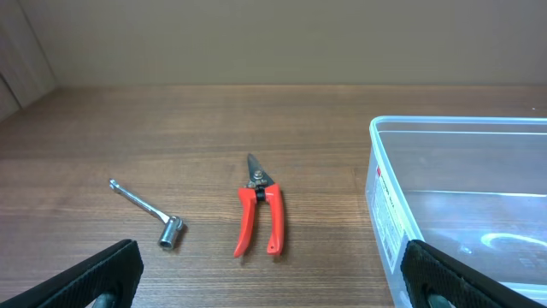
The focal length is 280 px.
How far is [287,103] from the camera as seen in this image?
1.786 feet

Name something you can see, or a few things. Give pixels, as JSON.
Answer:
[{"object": "printed label", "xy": [381, 198]}]

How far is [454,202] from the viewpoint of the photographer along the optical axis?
32.5cm

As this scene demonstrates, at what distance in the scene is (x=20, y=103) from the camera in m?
0.565

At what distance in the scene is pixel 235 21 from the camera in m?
0.554

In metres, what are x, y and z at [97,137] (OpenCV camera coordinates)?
(-0.303, -0.030, 0.469)

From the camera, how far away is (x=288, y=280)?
25.6 centimetres

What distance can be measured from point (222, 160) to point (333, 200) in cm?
17.0

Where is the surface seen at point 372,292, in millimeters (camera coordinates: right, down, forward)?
(86, 122, 245)

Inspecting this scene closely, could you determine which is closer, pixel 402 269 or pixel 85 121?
pixel 402 269

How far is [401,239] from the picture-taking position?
0.188 meters

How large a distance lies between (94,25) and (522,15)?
0.841m

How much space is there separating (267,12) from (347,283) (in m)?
0.496

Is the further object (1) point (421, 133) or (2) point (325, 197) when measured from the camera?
(2) point (325, 197)

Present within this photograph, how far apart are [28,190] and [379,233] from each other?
441mm

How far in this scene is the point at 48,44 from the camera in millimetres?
603

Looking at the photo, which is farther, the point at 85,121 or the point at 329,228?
the point at 85,121

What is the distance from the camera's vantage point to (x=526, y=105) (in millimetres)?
512
